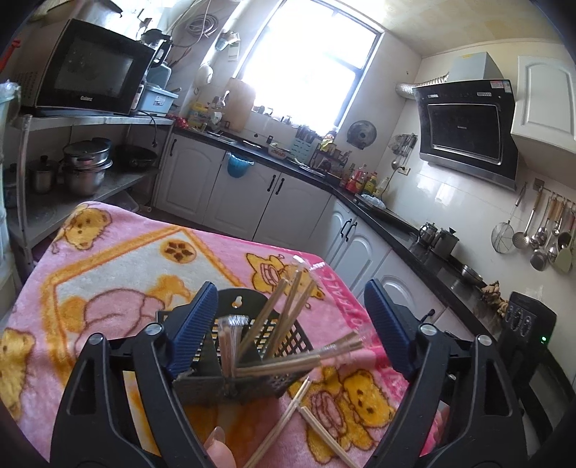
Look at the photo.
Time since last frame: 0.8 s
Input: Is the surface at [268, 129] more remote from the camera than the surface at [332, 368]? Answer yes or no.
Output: Yes
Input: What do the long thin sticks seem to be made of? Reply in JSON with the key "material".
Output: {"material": "wood"}
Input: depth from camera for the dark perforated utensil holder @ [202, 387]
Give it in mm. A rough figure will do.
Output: 169 mm
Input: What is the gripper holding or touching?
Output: The gripper seems to be gripping a few thin sticks that look like chopsticks, though the contact is hard to make out.
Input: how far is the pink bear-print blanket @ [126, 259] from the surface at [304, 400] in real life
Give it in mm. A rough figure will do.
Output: 415 mm
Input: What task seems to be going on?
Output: Thin sticks that look like chopsticks seem to be getting sorted into or out of a dark holder.
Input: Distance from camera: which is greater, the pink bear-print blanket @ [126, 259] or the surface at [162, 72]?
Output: The surface at [162, 72]
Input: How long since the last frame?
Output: 0.8 s
